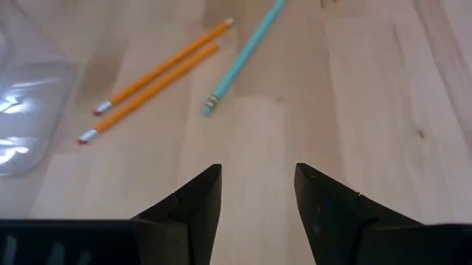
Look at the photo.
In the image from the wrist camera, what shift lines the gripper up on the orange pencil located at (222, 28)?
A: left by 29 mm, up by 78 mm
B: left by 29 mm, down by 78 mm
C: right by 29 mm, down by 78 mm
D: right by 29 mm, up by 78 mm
A

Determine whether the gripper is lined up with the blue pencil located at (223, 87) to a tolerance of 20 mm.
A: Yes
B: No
B

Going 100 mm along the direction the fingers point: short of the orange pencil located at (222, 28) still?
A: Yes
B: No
A

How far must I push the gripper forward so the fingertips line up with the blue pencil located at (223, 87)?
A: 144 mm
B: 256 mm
A

